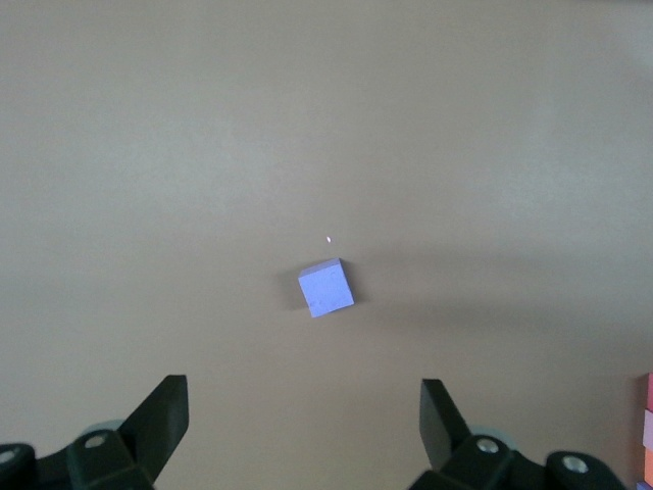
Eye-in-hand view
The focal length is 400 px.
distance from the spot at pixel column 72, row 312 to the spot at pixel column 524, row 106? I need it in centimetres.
approximately 75.3 cm
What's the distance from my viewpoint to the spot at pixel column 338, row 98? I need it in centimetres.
approximately 57.5 cm
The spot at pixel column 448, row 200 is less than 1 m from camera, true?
yes
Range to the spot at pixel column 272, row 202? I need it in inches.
approximately 23.3 in
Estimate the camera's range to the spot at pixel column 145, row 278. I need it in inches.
approximately 23.8 in
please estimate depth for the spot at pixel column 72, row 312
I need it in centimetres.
approximately 61.1 cm
